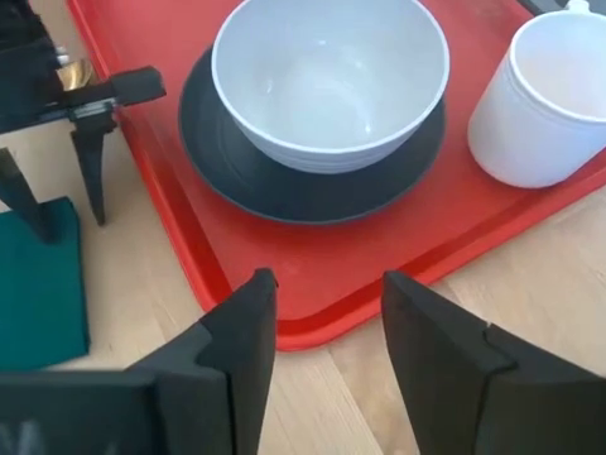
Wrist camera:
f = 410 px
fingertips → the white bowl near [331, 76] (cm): 25.4
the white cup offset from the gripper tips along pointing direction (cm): 18.0
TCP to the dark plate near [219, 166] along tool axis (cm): 19.8
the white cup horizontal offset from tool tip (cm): right: 16.7
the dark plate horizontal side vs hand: left
